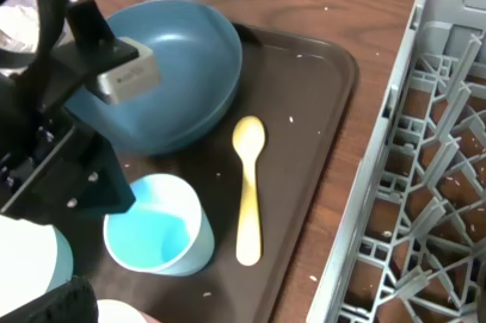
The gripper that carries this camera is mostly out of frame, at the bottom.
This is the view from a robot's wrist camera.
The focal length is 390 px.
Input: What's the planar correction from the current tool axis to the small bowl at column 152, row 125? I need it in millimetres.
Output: To line the gripper up with the small bowl at column 152, row 125 in its own frame, it should move 144 millimetres to the left and 66 millimetres down.
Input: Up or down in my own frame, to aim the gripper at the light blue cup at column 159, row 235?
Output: It's down.
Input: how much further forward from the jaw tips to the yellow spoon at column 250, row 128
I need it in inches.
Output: Looks like 12.6 inches.
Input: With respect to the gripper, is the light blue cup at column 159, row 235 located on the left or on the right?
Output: Confirmed: left.
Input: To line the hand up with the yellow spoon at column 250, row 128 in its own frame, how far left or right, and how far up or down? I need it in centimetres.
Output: Move the gripper 3.3 centimetres to the left and 6.2 centimetres down.
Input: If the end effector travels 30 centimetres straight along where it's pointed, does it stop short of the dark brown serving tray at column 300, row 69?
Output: yes
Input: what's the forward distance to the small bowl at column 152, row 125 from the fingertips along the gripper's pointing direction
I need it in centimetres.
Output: About 33.9 centimetres, forward only.
